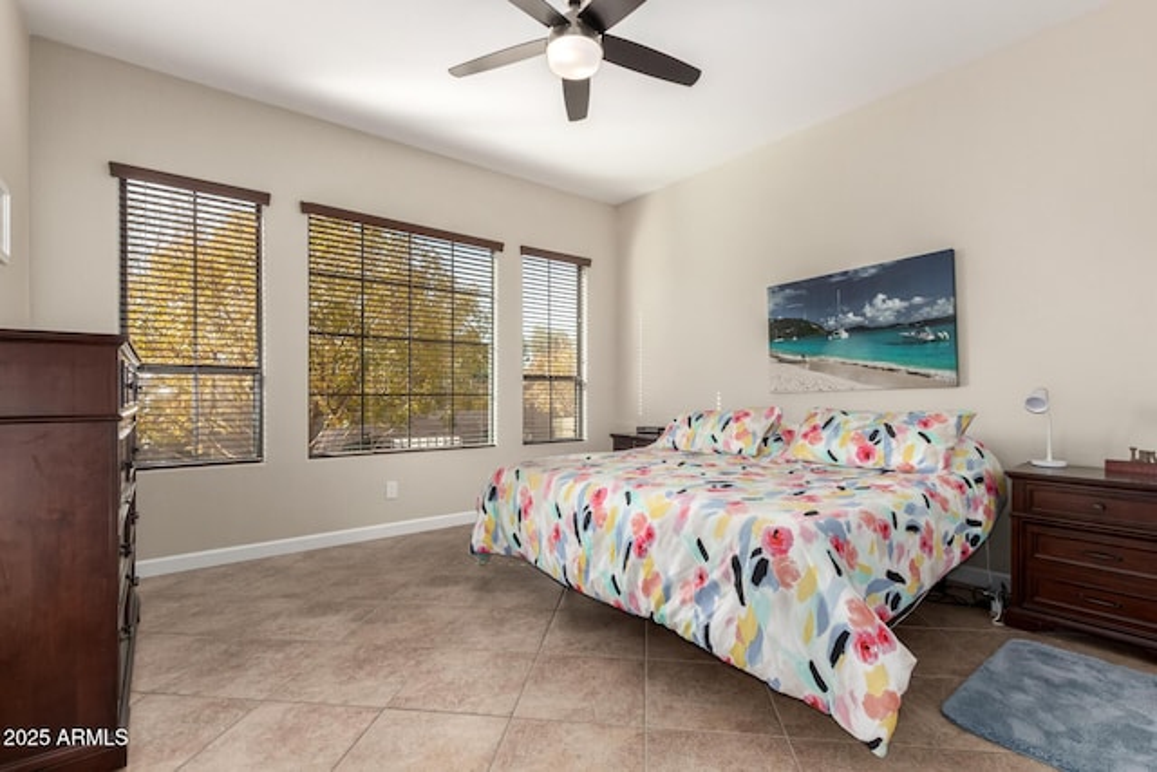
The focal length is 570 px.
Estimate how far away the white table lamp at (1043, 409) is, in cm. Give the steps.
Opposite edges: (1034, 389), (1055, 468)
Real size: about 37.8 cm
Size in the image = sqrt((1055 - 1034)^2 + (468 - 389)^2) = 82 px
Distance = focal length * real size / size in the image = 570 * 37.8 / 82 = 262.8 cm
